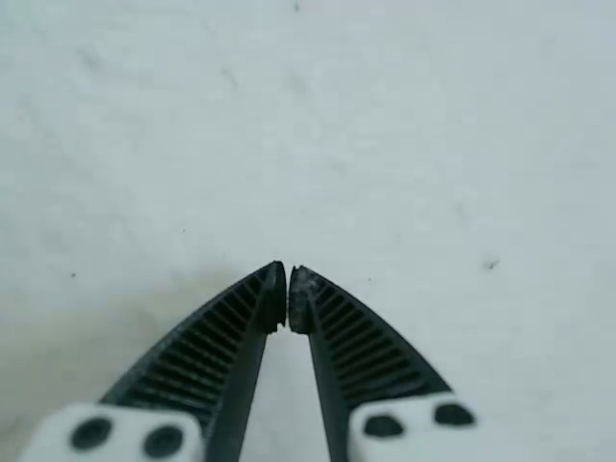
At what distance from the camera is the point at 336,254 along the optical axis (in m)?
0.156

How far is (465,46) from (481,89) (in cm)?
1.8

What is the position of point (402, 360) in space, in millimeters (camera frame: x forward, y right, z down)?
(93, 21, 29)

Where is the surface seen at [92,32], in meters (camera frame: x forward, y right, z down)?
(0.142, -0.068, -0.062)

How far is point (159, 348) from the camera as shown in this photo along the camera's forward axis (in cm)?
9.5

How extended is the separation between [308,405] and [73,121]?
0.397 ft

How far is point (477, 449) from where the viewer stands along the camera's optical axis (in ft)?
0.240

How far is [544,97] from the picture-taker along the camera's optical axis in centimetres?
18.2

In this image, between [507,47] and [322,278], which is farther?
[507,47]

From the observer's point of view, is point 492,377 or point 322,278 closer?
point 322,278

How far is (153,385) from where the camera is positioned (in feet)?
0.288

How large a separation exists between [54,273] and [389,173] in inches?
4.61

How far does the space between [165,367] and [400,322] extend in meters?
0.096

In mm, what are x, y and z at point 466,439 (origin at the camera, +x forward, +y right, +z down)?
(74, 28, 36)

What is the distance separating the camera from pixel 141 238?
0.463 ft

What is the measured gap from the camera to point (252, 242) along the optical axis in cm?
15.0

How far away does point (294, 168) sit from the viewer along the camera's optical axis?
154 mm

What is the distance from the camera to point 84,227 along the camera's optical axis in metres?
0.137

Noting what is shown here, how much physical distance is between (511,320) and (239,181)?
11.7cm

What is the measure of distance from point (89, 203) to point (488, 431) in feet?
0.407
